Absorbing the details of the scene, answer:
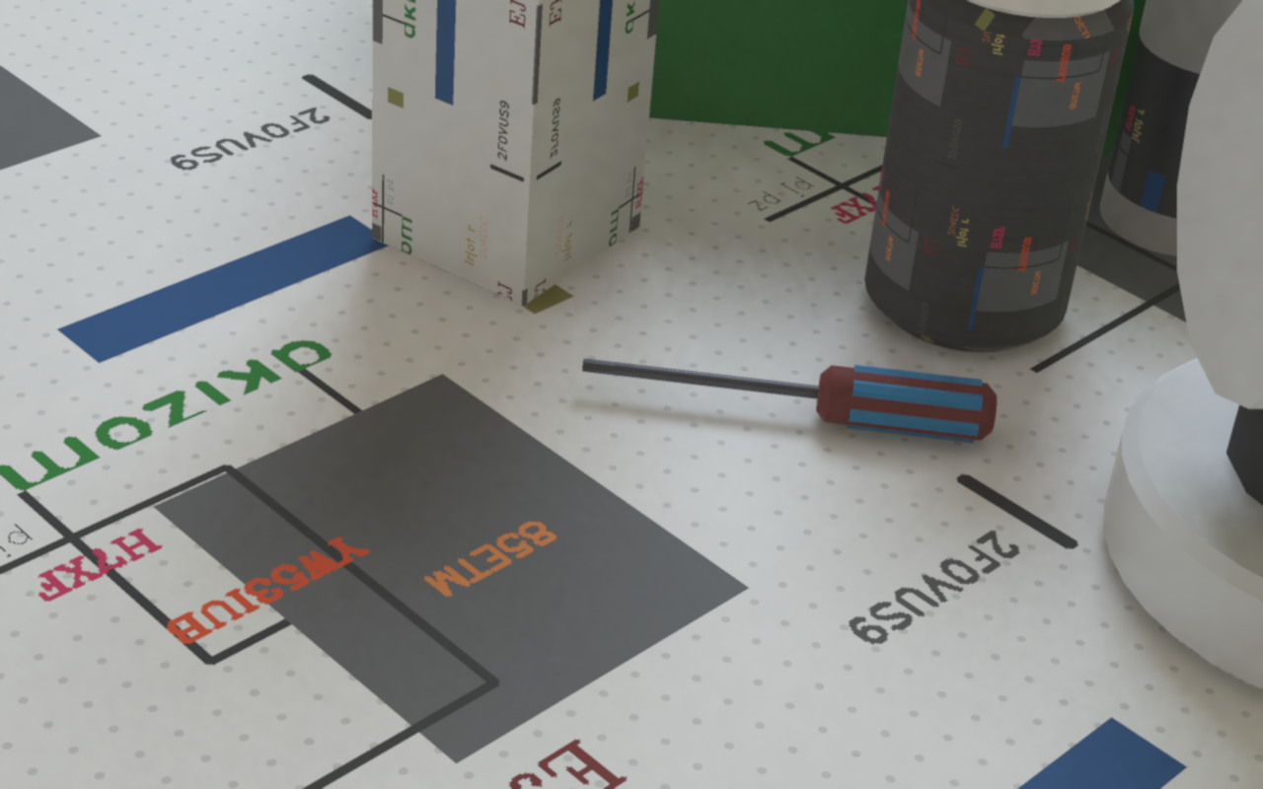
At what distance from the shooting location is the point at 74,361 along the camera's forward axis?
0.677 meters

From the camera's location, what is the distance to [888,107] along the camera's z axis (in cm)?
82.8

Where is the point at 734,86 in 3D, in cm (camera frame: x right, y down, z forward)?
(3.9, -11.6, 82.6)

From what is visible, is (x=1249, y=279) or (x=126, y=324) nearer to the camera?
(x=1249, y=279)

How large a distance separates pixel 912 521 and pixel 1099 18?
0.528 feet

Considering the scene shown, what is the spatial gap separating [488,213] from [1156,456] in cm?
22.9

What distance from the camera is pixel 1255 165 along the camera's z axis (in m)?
0.557

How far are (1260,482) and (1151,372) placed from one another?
0.120 m

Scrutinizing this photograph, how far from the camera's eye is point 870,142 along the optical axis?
0.831 meters

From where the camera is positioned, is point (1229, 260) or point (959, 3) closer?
point (1229, 260)

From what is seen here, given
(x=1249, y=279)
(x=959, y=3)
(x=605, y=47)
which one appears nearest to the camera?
(x=1249, y=279)

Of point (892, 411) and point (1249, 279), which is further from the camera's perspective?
point (892, 411)

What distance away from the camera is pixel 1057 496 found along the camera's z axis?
2.155ft

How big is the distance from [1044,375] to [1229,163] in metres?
0.147

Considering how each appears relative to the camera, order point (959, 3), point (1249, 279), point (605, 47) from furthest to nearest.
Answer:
point (605, 47), point (959, 3), point (1249, 279)

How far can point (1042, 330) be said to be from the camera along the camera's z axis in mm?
715

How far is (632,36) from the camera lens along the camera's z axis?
0.712m

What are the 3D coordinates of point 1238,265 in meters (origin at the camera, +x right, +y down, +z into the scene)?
(0.158, -0.033, 0.567)

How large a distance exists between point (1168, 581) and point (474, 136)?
25.8 cm

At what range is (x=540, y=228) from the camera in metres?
0.710

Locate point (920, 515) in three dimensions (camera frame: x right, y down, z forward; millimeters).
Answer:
(85, 36, 644)

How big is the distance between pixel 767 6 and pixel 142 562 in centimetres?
33.4

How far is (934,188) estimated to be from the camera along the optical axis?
2.245ft
